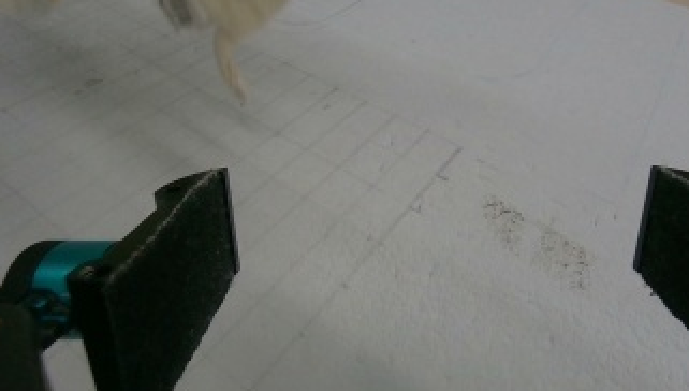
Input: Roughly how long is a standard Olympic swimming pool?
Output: 50 metres
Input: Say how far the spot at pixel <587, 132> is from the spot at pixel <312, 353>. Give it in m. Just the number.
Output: 0.180
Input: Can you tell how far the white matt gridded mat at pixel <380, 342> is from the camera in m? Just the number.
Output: 0.162
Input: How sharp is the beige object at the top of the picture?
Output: It is blurry
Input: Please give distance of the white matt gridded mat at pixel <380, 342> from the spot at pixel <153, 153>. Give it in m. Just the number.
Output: 0.138
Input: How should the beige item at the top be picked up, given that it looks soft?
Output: Close the gripper on it gently and lift it slowly so that it isn't pulled or torn.
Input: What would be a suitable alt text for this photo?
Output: Two dark gripper fingers are open above a pale surface marked with faint grid lines and dark smudges.
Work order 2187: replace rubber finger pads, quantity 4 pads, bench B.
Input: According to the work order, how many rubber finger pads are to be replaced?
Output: The work order calls for 4 pads to be replaced.
